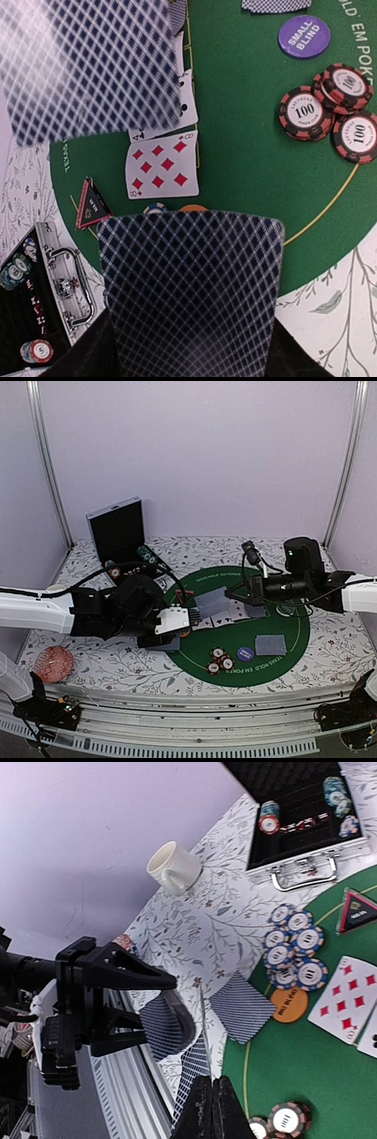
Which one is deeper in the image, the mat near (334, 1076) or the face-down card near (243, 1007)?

The face-down card.

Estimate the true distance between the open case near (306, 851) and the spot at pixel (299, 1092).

~12.5in.

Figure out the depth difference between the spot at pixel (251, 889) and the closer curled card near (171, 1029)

~9.2in.

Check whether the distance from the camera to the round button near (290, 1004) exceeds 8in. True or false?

True.

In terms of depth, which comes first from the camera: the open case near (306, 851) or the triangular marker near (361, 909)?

The triangular marker.

